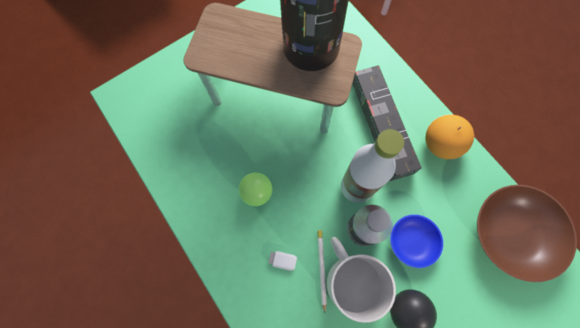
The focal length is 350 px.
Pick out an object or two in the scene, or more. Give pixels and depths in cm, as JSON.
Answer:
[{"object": "mug", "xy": [360, 285], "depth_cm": 56.4}, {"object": "bowl", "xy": [416, 240], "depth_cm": 58.2}, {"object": "bottle", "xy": [371, 166], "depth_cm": 44.4}]

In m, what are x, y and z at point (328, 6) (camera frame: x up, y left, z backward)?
(0.182, -0.044, -0.400)

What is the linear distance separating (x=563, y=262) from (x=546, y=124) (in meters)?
1.227

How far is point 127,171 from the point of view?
1489 mm

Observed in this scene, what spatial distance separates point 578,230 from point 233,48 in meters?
1.550

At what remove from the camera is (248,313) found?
1.838ft

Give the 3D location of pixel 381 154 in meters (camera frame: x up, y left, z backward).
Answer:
(0.011, -0.105, -0.399)

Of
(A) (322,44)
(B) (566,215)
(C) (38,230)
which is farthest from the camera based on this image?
(C) (38,230)

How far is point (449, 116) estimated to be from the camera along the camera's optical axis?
583 millimetres

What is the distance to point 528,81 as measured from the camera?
156.0cm

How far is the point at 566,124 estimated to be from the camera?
4.916 ft

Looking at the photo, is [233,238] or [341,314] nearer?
[341,314]

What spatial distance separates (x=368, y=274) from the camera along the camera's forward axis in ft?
1.865

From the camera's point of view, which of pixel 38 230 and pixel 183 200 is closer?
pixel 183 200

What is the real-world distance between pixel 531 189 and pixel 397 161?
219 millimetres

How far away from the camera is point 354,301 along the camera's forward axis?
1.829 feet

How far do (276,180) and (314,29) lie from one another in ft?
0.907

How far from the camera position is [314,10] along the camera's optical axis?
40.3cm
